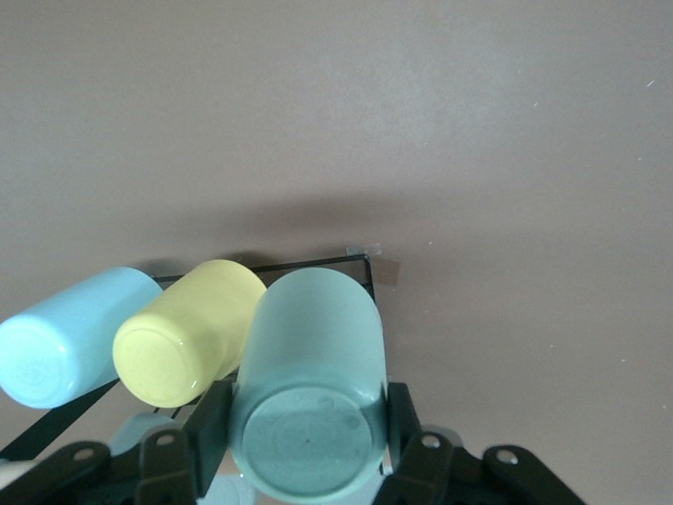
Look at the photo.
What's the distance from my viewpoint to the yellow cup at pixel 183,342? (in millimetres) Around 210 millimetres.
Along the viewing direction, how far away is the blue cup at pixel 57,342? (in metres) Around 0.216 metres.
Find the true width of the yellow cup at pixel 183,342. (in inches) Around 2.3 inches.
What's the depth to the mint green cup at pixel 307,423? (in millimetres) Around 131 millimetres.
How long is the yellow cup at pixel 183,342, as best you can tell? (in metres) Around 0.100 metres.
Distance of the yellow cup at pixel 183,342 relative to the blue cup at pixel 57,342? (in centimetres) Around 7.1 centimetres.
